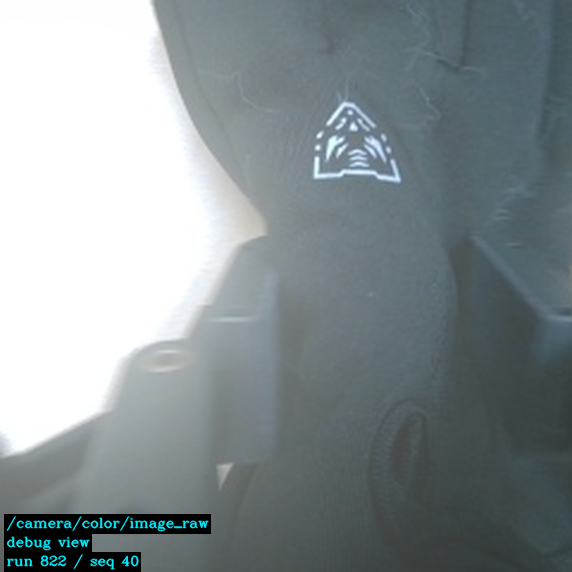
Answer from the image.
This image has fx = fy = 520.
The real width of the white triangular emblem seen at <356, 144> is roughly 0.5 inches.
